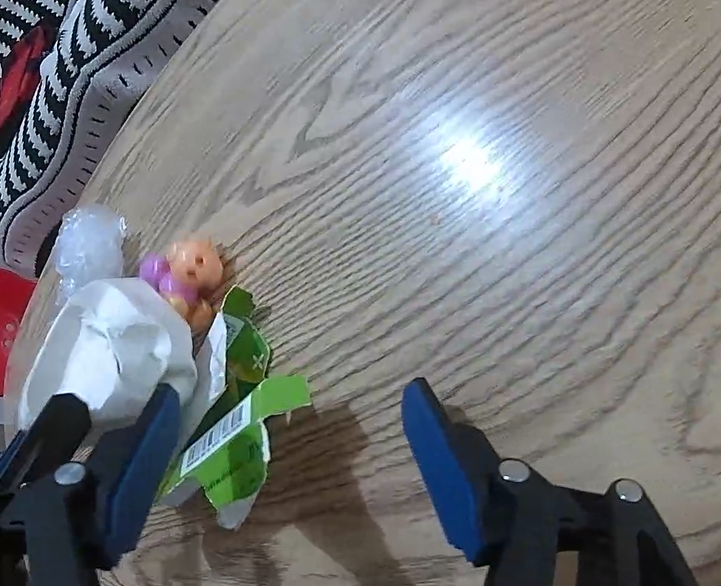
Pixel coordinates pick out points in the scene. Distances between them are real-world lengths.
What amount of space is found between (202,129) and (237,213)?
0.09m

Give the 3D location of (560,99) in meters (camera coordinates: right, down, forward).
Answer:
(0.075, -0.068, 0.129)

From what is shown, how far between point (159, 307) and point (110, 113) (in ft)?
2.26

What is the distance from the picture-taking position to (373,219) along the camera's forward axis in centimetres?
16.7

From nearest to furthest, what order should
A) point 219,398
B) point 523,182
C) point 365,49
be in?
point 523,182 < point 219,398 < point 365,49

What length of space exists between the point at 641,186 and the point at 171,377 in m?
0.18

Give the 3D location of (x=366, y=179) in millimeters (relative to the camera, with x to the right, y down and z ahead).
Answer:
(3, -47, 171)

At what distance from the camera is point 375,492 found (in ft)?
0.48

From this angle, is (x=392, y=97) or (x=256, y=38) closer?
(x=392, y=97)

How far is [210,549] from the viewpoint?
18.6 cm

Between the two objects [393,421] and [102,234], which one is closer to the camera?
[393,421]

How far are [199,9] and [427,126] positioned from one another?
24.83 inches

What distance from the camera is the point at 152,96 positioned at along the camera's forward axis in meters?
0.31

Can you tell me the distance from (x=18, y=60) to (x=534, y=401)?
129.7 centimetres

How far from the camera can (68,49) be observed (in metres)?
0.55

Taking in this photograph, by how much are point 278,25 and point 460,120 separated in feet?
0.51

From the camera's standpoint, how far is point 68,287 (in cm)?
23.8

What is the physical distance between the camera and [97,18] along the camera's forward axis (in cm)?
51.3

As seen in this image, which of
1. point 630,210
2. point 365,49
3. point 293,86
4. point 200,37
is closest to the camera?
point 630,210

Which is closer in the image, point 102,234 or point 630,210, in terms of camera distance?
point 630,210

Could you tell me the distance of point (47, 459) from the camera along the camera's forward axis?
10.5cm

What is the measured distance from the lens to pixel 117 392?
131 millimetres

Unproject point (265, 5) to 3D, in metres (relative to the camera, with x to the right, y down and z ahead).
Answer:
(-0.058, -0.201, 0.239)
